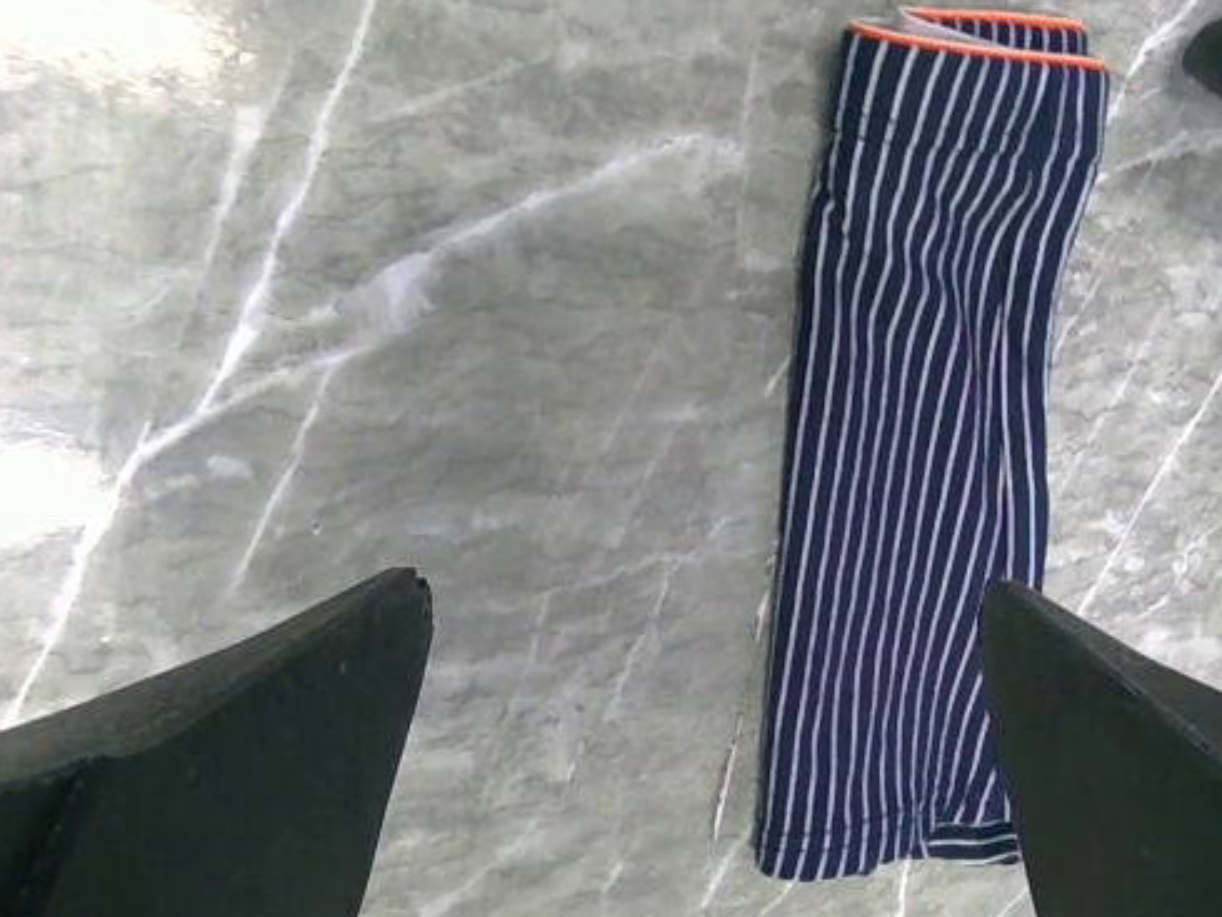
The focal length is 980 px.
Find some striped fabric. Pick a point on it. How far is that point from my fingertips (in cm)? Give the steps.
Where the fingertips would meet: pixel (702, 597), depth ≈ 14.9 cm
Striped fabric: pixel (970, 113), depth ≈ 25.5 cm
Forward = object depth - fingertip depth = 25.5 - 14.9 = 10.6 cm
Right of the fingertips ≈ 6.6 cm
Down from the fingertips ≈ -11.4 cm
Total distance = √(forward² + right² + down²) = √(10.6² + 6.6² + (-11.4)²) = 16.9 cm
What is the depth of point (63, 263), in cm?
19.4
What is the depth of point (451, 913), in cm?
27.5
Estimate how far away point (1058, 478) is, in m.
0.330
